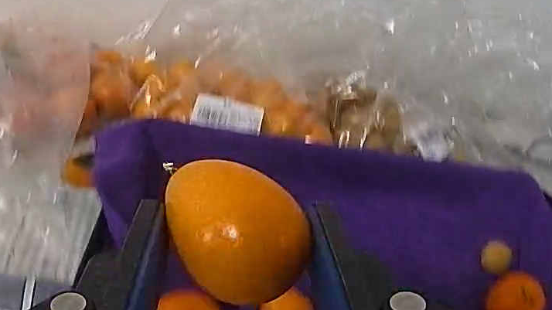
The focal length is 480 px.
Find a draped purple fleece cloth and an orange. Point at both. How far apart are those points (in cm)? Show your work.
Draped purple fleece cloth: pixel (421, 217), depth ≈ 33.6 cm
Orange: pixel (241, 234), depth ≈ 10.0 cm
Difference in the image plane ≈ 15.5 cm
Depth difference = 33.6 - 10.0 = 23.6 cm
Distance = √(difference in the image plane² + depth difference²) = √(15.5² + 23.6²) = 28.2 cm
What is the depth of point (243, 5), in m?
0.39
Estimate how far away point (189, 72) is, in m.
0.39
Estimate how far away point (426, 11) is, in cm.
41.9
